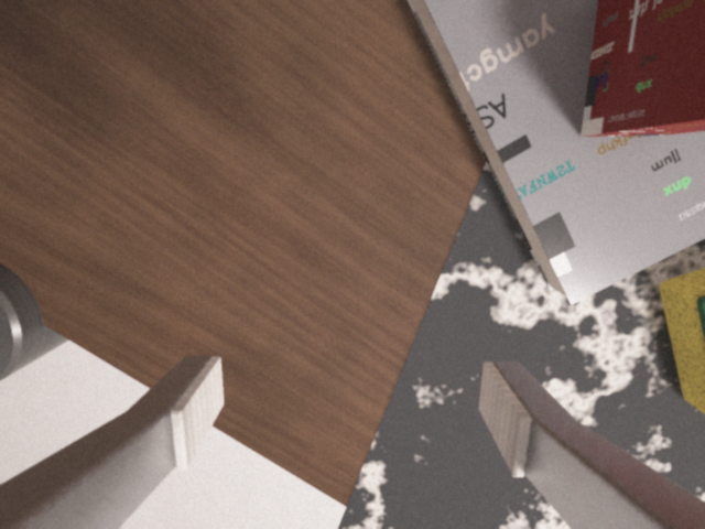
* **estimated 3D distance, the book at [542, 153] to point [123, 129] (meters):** 0.241
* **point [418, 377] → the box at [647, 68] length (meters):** 0.207
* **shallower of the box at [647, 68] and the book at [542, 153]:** box
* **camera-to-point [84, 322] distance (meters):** 0.268
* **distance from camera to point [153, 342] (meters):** 0.270
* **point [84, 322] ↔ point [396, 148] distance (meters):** 0.239
